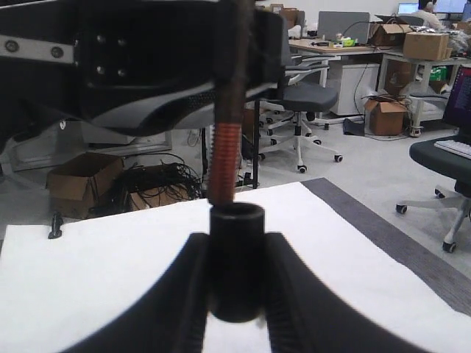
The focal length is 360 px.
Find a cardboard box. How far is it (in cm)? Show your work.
Pixel: (385, 114)
Opposite edges: (366, 113), (402, 121)
Span in the image = sqrt((402 - 366)^2 + (121 - 113)^2) = 37 px
Physical span ≈ 33.7 cm
Distance from the camera = focal length * physical span / span in the image = 360 * 33.7 / 37 = 327.9 cm
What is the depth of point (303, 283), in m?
0.09
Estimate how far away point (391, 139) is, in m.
3.31
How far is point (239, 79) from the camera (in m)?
0.10
